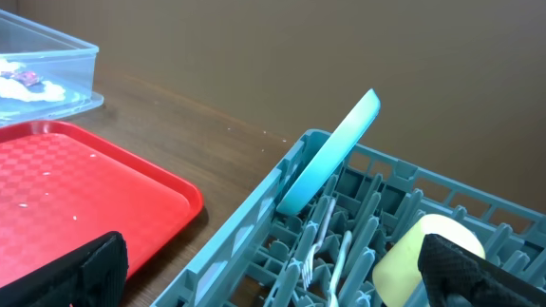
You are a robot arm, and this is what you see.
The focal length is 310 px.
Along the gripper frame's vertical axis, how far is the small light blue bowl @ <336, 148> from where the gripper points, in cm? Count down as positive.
+6.3
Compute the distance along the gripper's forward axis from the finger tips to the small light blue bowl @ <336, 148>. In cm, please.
19.2
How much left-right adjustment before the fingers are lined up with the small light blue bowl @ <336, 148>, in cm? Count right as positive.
+5.9
